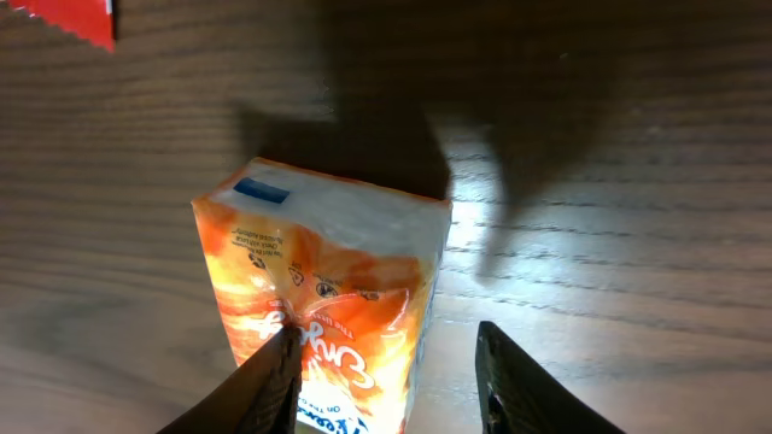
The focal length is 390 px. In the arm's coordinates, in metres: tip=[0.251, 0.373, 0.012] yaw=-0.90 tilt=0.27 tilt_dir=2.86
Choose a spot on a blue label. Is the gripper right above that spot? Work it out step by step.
Blue label: pixel (263, 192)
Spot straight below the gripper: (381, 358)
Gap right in the picture ≈ -0.029 m
Gap up in the picture ≈ 0.038 m
Picture right, in the arm's axes = (cos(yaw), sin(yaw)) = (cos(-0.90), sin(-0.90)) = (0.622, -0.783)
Picture up, in the arm's axes = (-sin(yaw), cos(yaw)) = (0.783, 0.622)
Move = gap right · picture right + gap up · picture up = -0.029 · (0.622, -0.783) + 0.038 · (0.783, 0.622) = (0.012, 0.046) m
New position = tip + move = (0.251, 0.373) + (0.012, 0.046) = (0.263, 0.419) m
Length of the move = √(0.012² + 0.046²) = 0.048 m
Lined up (within 0.02 m)? 0.048 ≥ 0.02, so no
